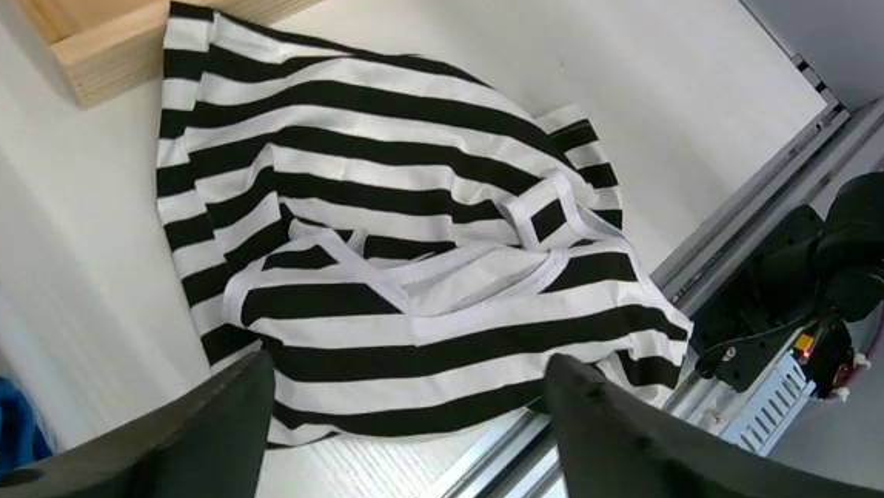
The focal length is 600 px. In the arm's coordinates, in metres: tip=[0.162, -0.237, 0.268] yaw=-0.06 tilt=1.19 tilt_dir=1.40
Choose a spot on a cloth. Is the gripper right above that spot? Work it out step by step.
Cloth: pixel (370, 218)
Spot straight below the gripper: (313, 430)
Gap right in the picture: about 0.034 m
Gap up in the picture: about 0.154 m
Picture right, in the arm's axes = (cos(yaw), sin(yaw)) = (cos(-0.06), sin(-0.06)) = (0.998, -0.060)
Picture up, in the arm's axes = (-sin(yaw), cos(yaw)) = (0.060, 0.998)
Move = gap right * picture right + gap up * picture up = 0.034 * (0.998, -0.060) + 0.154 * (0.060, 0.998) = (0.043, 0.152) m
New position = tip + move = (0.162, -0.237) + (0.043, 0.152) = (0.205, -0.085) m
Distance to move = sqrt(0.043^2 + 0.152^2) = 0.158 m
Lined up (within 0.02 m)? 0.158 >= 0.02, so no
